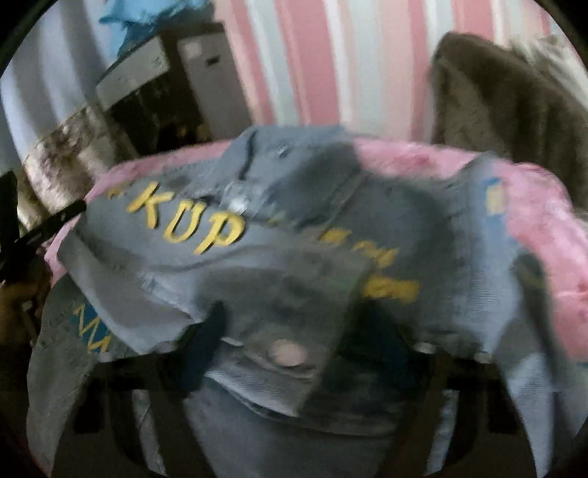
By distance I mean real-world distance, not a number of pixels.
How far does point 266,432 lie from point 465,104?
2.045 ft

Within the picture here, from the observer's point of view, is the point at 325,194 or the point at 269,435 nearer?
the point at 269,435

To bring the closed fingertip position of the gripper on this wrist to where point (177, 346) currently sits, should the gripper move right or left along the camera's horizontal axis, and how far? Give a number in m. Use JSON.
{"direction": "left", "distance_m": 0.048}

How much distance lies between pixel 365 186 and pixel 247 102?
0.72 metres

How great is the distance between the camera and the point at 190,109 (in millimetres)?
467

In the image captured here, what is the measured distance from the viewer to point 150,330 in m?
0.11

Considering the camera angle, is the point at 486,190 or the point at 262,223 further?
the point at 262,223

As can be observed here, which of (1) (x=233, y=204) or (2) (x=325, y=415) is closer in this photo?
(2) (x=325, y=415)

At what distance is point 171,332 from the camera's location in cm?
11.1

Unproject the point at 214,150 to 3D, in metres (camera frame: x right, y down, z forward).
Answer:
(-0.113, -0.127, 0.287)

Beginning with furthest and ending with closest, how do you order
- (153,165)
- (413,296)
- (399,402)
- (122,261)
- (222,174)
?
(153,165), (222,174), (122,261), (413,296), (399,402)

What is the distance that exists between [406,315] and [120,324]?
0.17m

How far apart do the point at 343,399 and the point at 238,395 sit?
0.179 feet

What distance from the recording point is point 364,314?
0.354 ft

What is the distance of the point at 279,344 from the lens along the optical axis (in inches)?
3.93

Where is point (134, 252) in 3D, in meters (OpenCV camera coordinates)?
(-0.149, 0.010, 0.171)

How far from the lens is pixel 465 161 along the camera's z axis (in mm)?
199

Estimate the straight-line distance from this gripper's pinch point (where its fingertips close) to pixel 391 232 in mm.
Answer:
80

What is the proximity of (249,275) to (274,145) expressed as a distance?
0.17m

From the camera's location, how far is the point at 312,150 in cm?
21.5

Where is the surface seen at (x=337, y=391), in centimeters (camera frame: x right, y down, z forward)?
(2.2, 7.5, 9.5)

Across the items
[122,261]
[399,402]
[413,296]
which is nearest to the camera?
[399,402]

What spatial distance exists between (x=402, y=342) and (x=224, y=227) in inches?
5.67

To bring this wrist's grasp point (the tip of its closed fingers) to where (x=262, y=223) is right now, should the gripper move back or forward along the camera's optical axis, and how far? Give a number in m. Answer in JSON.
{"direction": "forward", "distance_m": 0.039}

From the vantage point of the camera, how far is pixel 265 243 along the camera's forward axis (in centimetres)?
15.2

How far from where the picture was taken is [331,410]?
0.09 m

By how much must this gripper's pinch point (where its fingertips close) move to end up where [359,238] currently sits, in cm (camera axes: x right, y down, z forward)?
(4.2, -3.8, 1.8)
